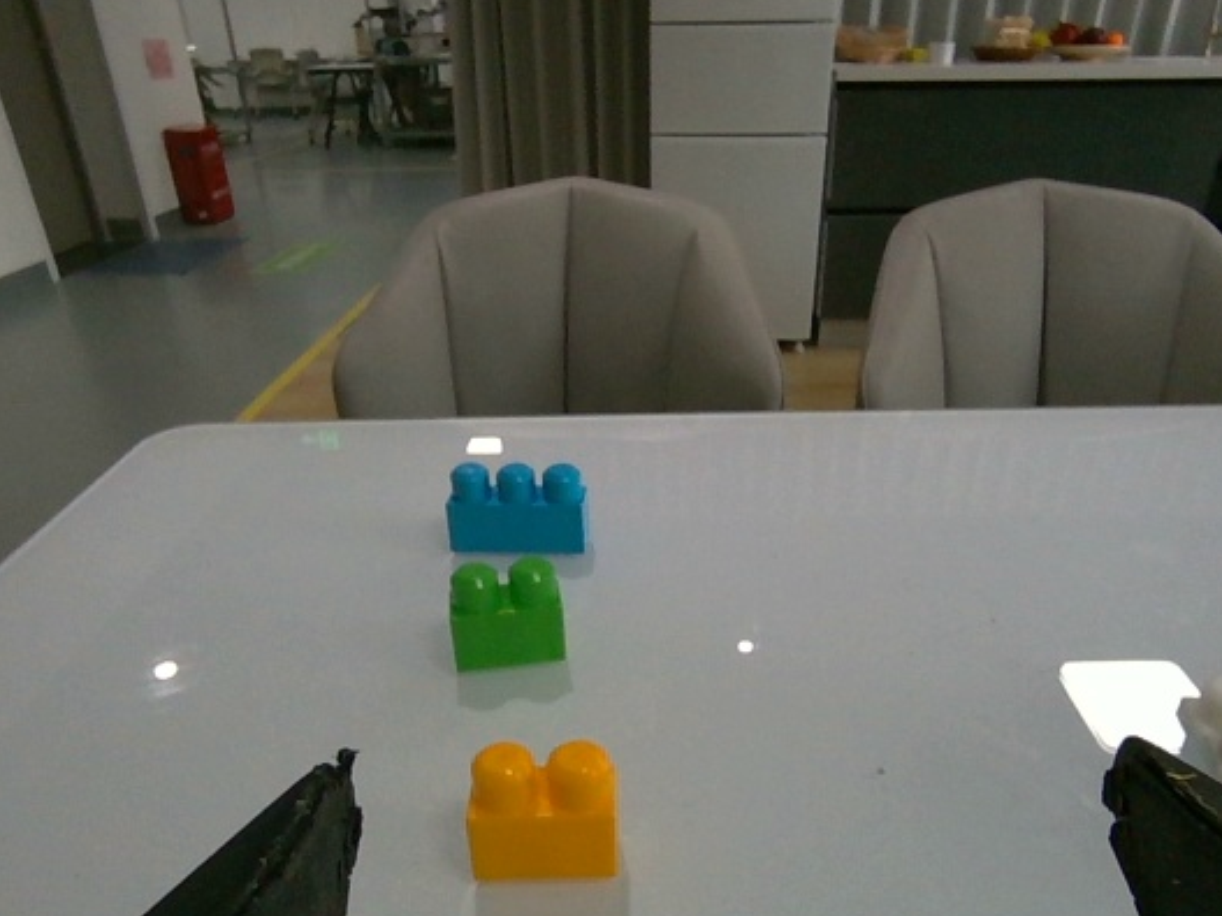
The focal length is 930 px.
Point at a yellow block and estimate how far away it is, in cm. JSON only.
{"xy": [543, 815], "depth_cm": 38.2}
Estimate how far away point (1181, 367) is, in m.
1.003
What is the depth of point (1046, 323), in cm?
104.2
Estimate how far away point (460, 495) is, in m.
0.632
